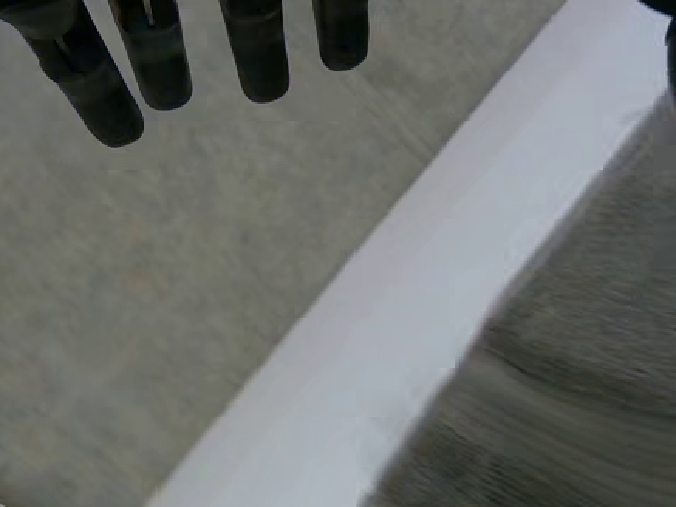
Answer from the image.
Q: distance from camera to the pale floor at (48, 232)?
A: About 23 inches
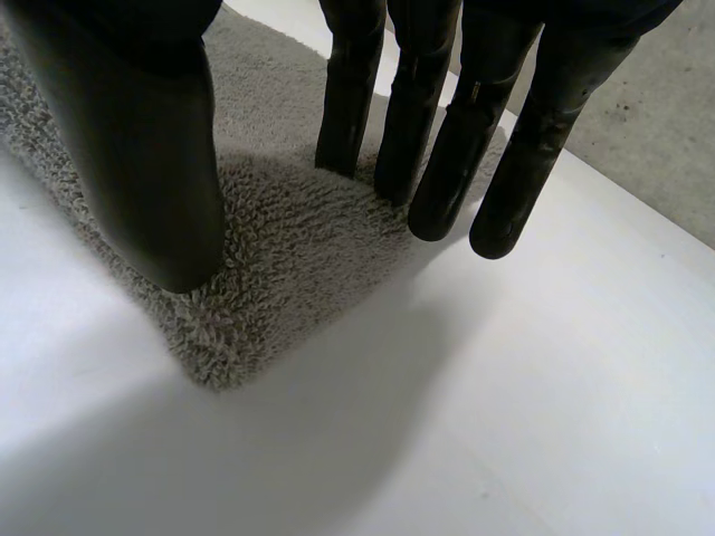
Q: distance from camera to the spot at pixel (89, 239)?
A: About 5 inches
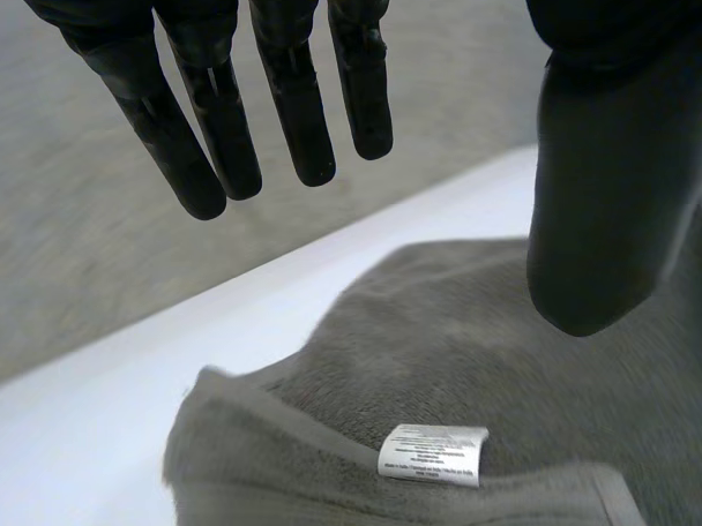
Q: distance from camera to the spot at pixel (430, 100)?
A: About 34 inches
